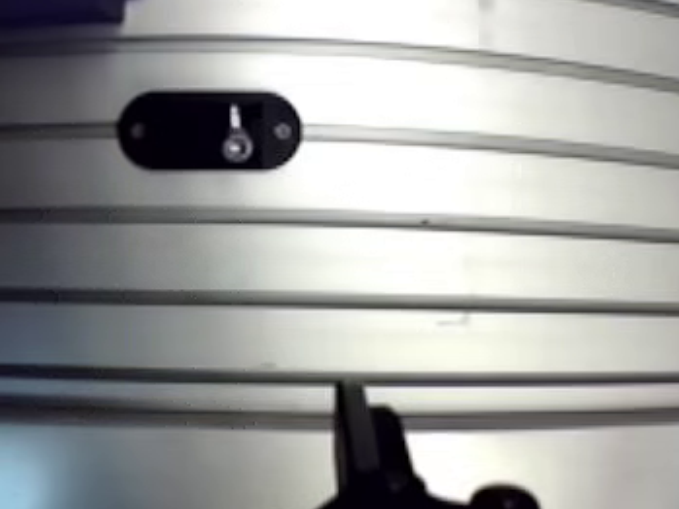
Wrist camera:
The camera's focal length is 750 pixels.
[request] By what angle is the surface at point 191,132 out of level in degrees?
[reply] 5 deg
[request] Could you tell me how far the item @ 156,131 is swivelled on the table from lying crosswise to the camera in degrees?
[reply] 2 deg
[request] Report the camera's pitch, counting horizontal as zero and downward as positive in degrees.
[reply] 77 deg
